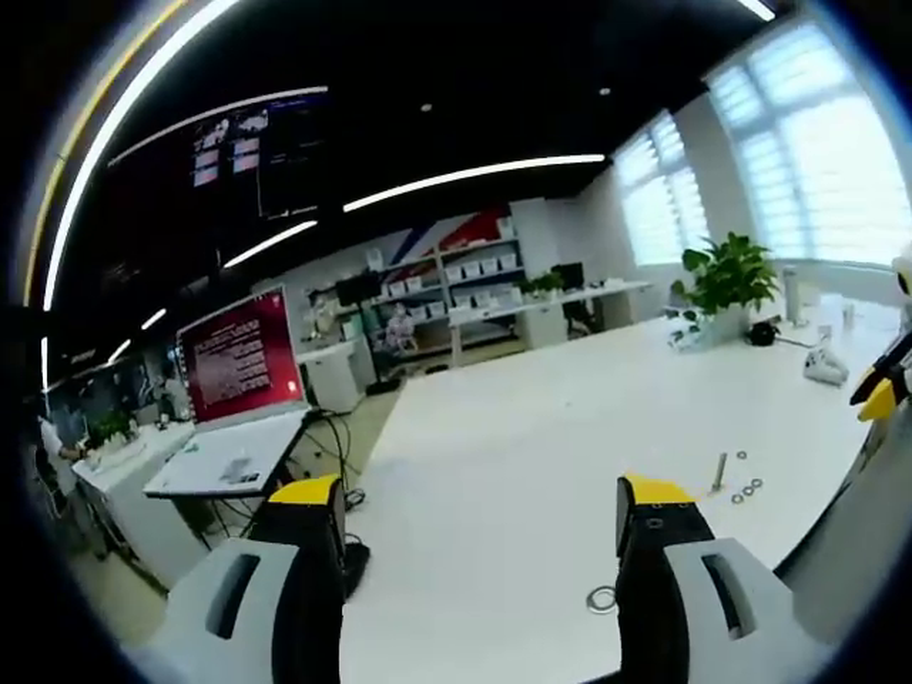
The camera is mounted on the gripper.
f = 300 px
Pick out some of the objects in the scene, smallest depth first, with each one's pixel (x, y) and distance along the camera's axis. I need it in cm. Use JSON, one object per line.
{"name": "monitor with red screen", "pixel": [240, 358], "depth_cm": 49.1}
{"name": "white storage bin", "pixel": [506, 228], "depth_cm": 582.2}
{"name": "white storage bin", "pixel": [472, 268], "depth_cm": 588.2}
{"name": "white storage bin", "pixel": [508, 261], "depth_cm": 588.5}

